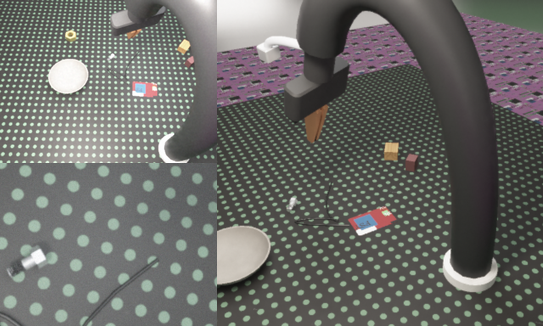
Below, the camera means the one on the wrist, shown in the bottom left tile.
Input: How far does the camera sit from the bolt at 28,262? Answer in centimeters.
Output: 29 cm
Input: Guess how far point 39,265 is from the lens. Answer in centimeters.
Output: 30 cm
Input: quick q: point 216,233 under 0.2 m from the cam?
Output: No
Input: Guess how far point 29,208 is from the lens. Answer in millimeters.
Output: 309 mm
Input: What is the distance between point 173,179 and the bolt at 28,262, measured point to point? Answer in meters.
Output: 0.15 m
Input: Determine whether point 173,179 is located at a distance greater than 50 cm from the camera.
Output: No
